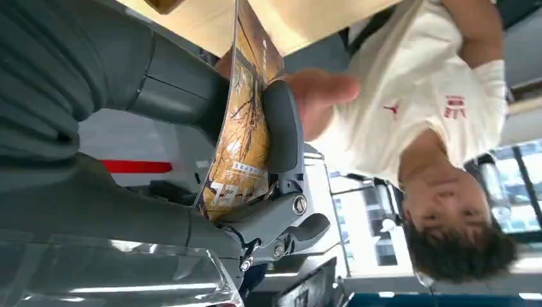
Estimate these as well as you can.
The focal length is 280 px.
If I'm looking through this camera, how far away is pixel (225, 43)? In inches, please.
Roughly 22.0 in.
